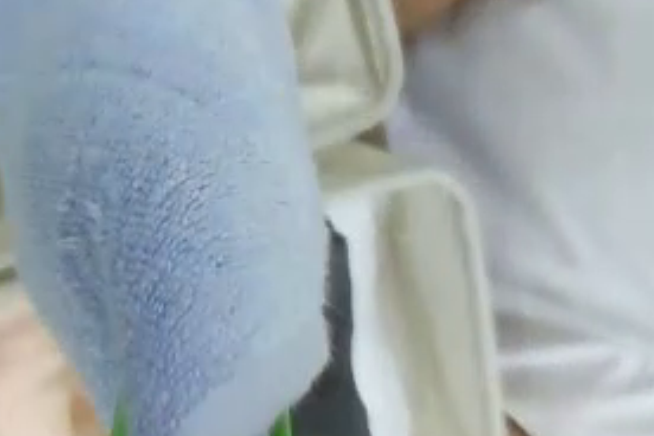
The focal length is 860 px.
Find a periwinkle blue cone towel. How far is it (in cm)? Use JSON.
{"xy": [152, 155], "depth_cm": 12.3}
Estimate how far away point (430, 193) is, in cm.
40.6
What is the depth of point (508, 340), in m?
0.471
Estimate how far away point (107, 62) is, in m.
0.130
